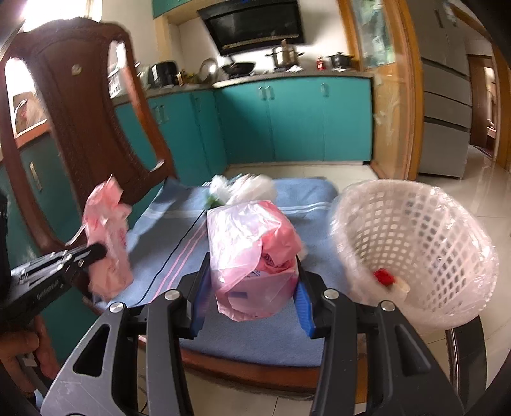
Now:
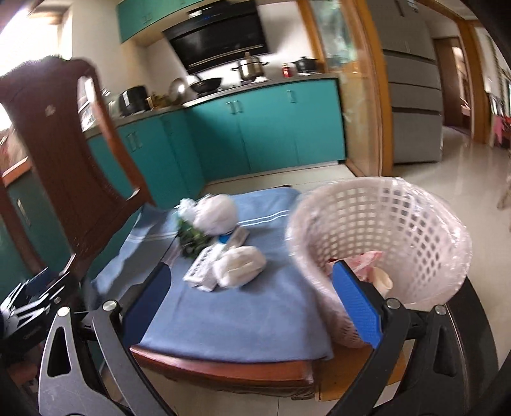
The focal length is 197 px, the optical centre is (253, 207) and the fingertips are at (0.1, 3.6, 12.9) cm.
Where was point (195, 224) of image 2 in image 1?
[228, 204]
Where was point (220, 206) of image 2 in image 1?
[260, 187]
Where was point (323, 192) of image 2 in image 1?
[365, 189]
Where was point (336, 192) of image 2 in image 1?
[377, 191]
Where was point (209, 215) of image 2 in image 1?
[247, 195]
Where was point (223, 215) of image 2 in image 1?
[262, 198]
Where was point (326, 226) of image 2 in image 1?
[362, 224]
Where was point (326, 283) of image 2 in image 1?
[375, 284]
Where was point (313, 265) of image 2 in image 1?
[361, 265]
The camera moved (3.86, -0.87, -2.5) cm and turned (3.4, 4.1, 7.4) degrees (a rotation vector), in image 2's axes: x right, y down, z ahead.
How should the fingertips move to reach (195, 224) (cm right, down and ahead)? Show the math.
In image 1: (228, 204)
Lens distortion: too large to triangulate
Depth by eye ≈ 32.0 cm
Right of the camera ≈ -9.7 cm
Down from the camera ≈ 2.7 cm
From the fingertips = (right, down, depth) - fingertips = (-9.7, 2.7, 32.0) - (0.1, 3.6, 12.9) = (-9.8, -0.9, 19.1) cm
Between the fingers? no
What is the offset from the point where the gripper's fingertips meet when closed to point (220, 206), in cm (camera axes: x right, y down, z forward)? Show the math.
In image 1: (260, 187)
Lens distortion: small
Corrected for the turn = (260, 187) rotated by (-3.4, -4.1, -7.4) degrees = (244, 199)
Shift in x = 244 - 220 = 24 px
Pixels from centre = 244 - 253 = -9 px
Depth = (focal length * move right - pixels from centre * move ahead) / shift = (197 * 3.86 - (-9) * (-2.5)) / 24 = (760.42 - 22.5) / 24 = 737.92 / 24 = 30.7 cm
Right of the camera ≈ -5.1 cm
Down from the camera ≈ -0.3 cm
From the fingertips = (right, down, depth) - fingertips = (-5.1, -0.3, 30.7) - (0.1, 3.6, 12.9) = (-5.2, -3.9, 17.8) cm
Between the fingers? no
